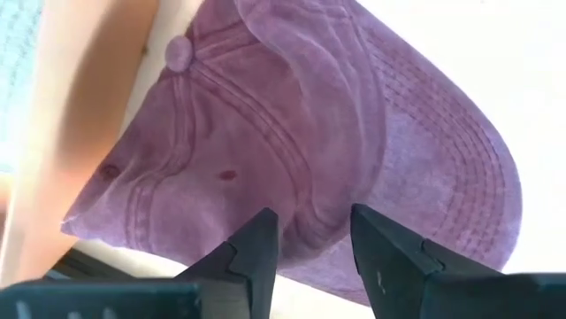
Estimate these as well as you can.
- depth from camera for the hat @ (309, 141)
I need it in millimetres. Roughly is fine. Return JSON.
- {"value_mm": 111}
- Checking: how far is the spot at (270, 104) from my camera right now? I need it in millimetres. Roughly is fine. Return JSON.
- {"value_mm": 114}
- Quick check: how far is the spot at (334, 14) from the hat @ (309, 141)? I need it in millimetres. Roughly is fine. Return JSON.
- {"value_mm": 49}
